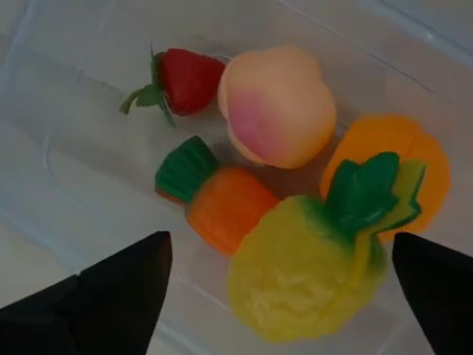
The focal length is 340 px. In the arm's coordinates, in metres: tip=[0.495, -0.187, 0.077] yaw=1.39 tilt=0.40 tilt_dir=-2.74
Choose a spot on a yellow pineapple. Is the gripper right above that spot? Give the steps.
Yellow pineapple: pixel (299, 277)
Spot straight below the gripper: (285, 249)
Gap right in the picture ≈ 0.005 m
Gap up in the picture ≈ -0.008 m
Picture right, in the arm's axes = (cos(yaw), sin(yaw)) = (cos(1.39), sin(1.39)) = (0.180, 0.984)
Picture up, in the arm's axes = (-sin(yaw), cos(yaw)) = (-0.984, 0.180)
Move = gap right × picture right + gap up × picture up = 0.005 × (0.180, 0.984) + (-0.008) × (-0.984, 0.180) = (0.009, 0.003) m
New position = tip + move = (0.495, -0.187) + (0.009, 0.003) = (0.504, -0.184) m
Distance to move = √(0.009² + 0.003²) = 0.009 m
Lined up (within 0.02 m)? 0.009 < 0.02, so yes
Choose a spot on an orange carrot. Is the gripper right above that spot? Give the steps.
Orange carrot: pixel (230, 204)
Spot straight below the gripper: (285, 249)
Gap right in the picture ≈ -0.029 m
Gap up in the picture ≈ 0.013 m
Picture right, in the arm's axes = (cos(yaw), sin(yaw)) = (cos(1.39), sin(1.39)) = (0.180, 0.984)
Picture up, in the arm's axes = (-sin(yaw), cos(yaw)) = (-0.984, 0.180)
Move = gap right × picture right + gap up × picture up = -0.029 × (0.180, 0.984) + 0.013 × (-0.984, 0.180) = (-0.018, -0.026) m
New position = tip + move = (0.495, -0.187) + (-0.018, -0.026) = (0.477, -0.213) m
Distance to move = √((-0.018)² + (-0.026)²) = 0.032 m
Lined up (within 0.02 m)? 0.032 ≥ 0.02, so no
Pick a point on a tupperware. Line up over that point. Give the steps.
Tupperware: pixel (12, 136)
Spot straight below the gripper: (285, 249)
Gap right in the picture ≈ -0.171 m
Gap up in the picture ≈ 0.051 m
Picture right, in the arm's axes = (cos(yaw), sin(yaw)) = (cos(1.39), sin(1.39)) = (0.180, 0.984)
Picture up, in the arm's axes = (-sin(yaw), cos(yaw)) = (-0.984, 0.180)
Move = gap right × picture right + gap up × picture up = -0.171 × (0.180, 0.984) + 0.051 × (-0.984, 0.180) = (-0.081, -0.159) m
New position = tip + move = (0.495, -0.187) + (-0.081, -0.159) = (0.414, -0.346) m
Distance to move = √((-0.081)² + (-0.159)²) = 0.178 m
Lined up before the move (within 0.02 m)? 0.178 ≥ 0.02, so no
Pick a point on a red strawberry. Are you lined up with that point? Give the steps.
Red strawberry: pixel (191, 80)
Spot straight below the gripper: (285, 249)
Gap right in the picture ≈ -0.048 m
Gap up in the picture ≈ 0.068 m
Picture right, in the arm's axes = (cos(yaw), sin(yaw)) = (cos(1.39), sin(1.39)) = (0.180, 0.984)
Picture up, in the arm's axes = (-sin(yaw), cos(yaw)) = (-0.984, 0.180)
Move = gap right × picture right + gap up × picture up = -0.048 × (0.180, 0.984) + 0.068 × (-0.984, 0.180) = (-0.076, -0.035) m
New position = tip + move = (0.495, -0.187) + (-0.076, -0.035) = (0.419, -0.222) m
Distance to move = √((-0.076)² + (-0.035)²) = 0.084 m
Lined up (within 0.02 m)? 0.084 ≥ 0.02, so no
